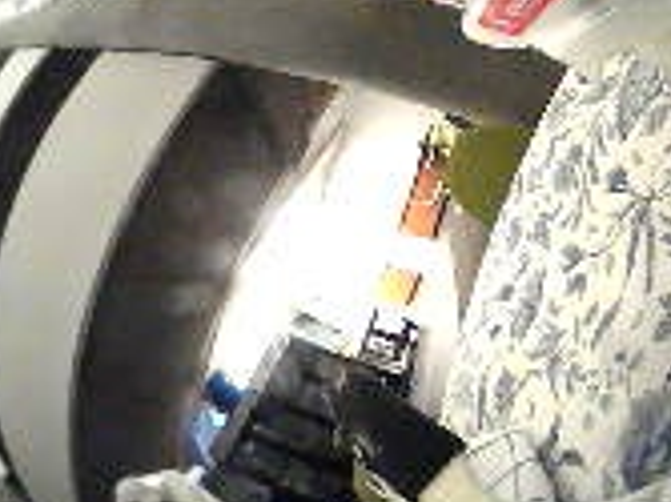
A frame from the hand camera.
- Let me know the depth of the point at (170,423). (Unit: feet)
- Estimated at 10 feet.
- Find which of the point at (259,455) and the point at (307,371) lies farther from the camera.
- It's the point at (307,371).
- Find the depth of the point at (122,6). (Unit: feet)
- Maybe 5 feet.
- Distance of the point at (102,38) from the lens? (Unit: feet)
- 6 feet or so.
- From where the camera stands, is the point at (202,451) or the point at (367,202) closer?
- The closer one is the point at (202,451).
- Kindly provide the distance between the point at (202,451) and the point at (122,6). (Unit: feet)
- The distance is about 18 feet.
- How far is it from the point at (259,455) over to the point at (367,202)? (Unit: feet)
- Somewhere around 15 feet.
